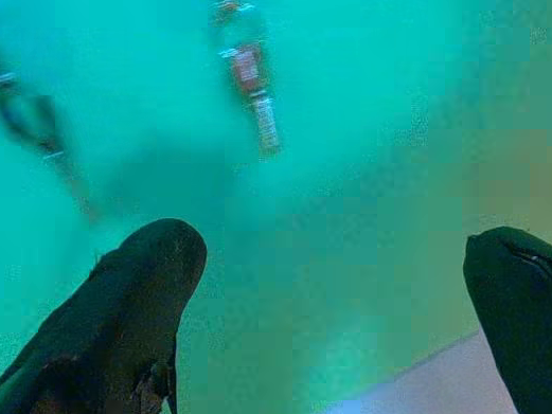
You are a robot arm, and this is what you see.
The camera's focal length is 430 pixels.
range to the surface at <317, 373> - 11.1 inches.
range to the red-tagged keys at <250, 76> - 6.7 inches.
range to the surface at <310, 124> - 7.5 inches.
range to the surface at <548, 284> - 2.8 inches.
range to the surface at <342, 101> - 7.5 inches.
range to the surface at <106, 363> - 2.4 inches.
